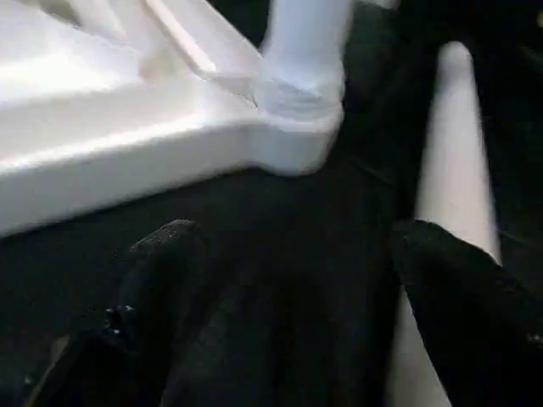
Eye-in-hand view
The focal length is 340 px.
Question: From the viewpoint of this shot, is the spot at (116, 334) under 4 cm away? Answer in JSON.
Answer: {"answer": false}

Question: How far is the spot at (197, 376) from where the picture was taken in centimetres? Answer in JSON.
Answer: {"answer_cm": 15.4}

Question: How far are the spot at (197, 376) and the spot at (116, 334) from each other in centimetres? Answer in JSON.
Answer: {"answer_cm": 10.7}

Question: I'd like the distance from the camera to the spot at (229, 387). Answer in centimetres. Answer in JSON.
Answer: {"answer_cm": 15.2}

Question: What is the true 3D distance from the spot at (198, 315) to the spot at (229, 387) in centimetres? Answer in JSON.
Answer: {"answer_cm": 3.9}

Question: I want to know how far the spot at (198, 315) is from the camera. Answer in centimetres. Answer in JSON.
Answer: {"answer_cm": 17.4}

